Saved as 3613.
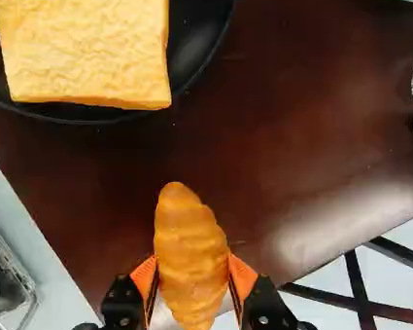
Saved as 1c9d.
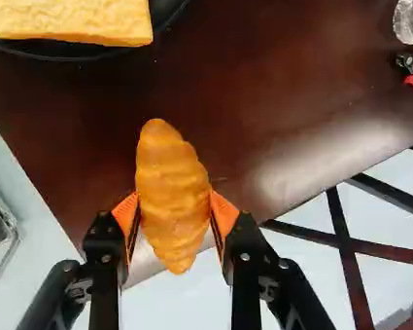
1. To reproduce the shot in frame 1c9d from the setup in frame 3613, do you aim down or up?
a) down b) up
a
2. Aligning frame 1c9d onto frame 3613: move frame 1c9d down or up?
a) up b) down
b
